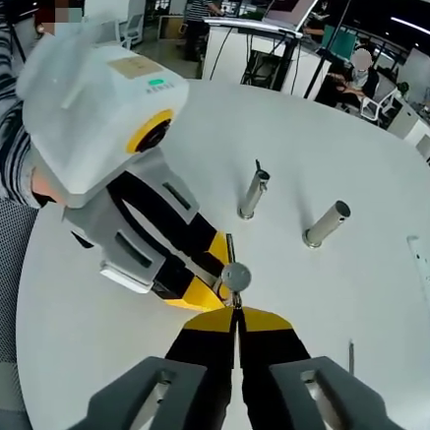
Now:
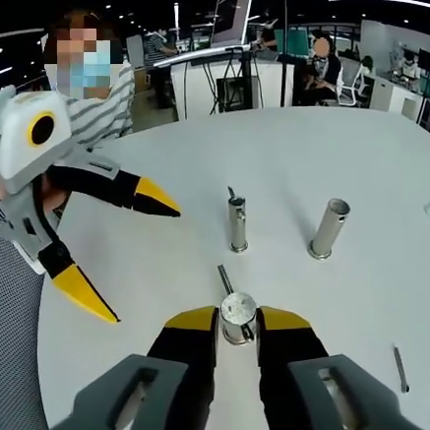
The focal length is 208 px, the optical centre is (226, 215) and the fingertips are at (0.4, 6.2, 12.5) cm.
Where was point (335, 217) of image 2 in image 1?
[336, 217]
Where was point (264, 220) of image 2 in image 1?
[272, 198]
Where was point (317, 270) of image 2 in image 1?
[305, 257]
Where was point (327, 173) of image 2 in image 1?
[336, 175]
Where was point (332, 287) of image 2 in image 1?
[313, 275]
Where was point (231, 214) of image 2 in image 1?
[253, 184]
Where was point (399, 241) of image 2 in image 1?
[379, 257]
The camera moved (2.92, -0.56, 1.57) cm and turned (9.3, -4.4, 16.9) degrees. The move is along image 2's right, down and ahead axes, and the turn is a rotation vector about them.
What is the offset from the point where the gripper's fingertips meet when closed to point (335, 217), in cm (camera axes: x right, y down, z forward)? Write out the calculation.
In image 1: (336, 217)
Lens distortion: too large to triangulate
Depth by eye ≈ 15.2 cm
Right of the camera ≈ 8.8 cm
Down from the camera ≈ 0.2 cm
Offset = (right, down, depth) - fingertips = (8.8, 0.2, 15.2) - (0.4, 6.2, 12.5) = (8.4, -6.0, 2.7) cm
Between the fingers? no
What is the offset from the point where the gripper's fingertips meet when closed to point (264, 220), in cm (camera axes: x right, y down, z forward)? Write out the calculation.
In image 1: (272, 198)
Lens distortion: small
Corrected for the turn = (272, 198) rotated by (-9.3, 4.4, -16.9) degrees = (286, 216)
Shift in x = 286 - 264 = 22 px
Pixels from centre = 286 - 226 = 60 px
Depth = (focal length * move right - pixels from centre * move ahead) / shift = (208 * 2.92 - 60 * 1.57) / 22 = (607.36 - 94.2) / 22 = 513.16 / 22 = 23.3 cm
Right of the camera = (x - centre x) * depth / focal length = (264 - 226) * 23.3 / 208 = 4.3 cm
Down from the camera = (y - centre y) * depth / focal length = (220 - 215) * 23.3 / 208 = 0.6 cm
Offset = (right, down, depth) - fingertips = (4.3, 0.6, 23.3) - (0.4, 6.2, 12.5) = (3.9, -5.6, 10.8) cm
Between the fingers? no
